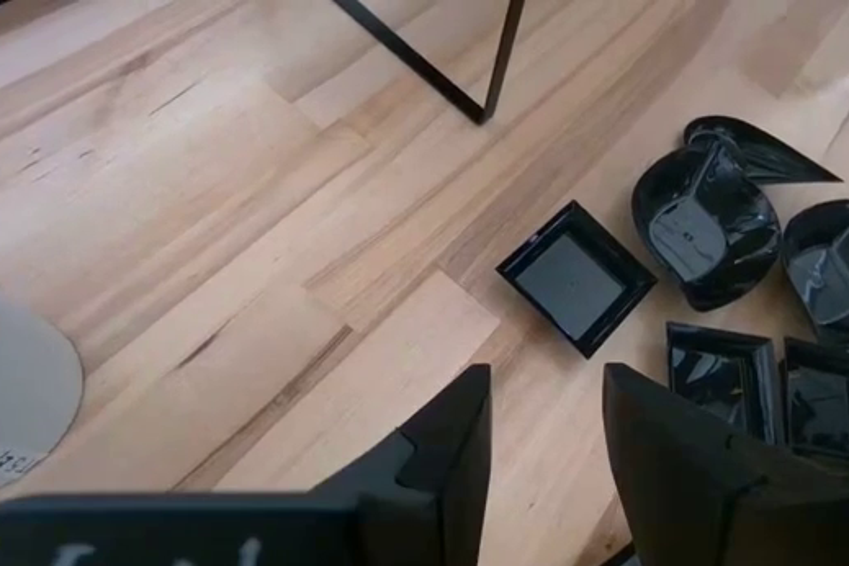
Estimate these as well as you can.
Across, is the thin glossy black mini plate at 573,270 bigger than 4 in?
A. No B. Yes

A

What distance is the black square plate at 838,422 from the camera at?
A. 11 in B. 3 in C. 5 in

A

How far does the thin glossy black mini plate at 573,270 lie from the point of view of this shot?
A. 11 in B. 18 in C. 6 in

A

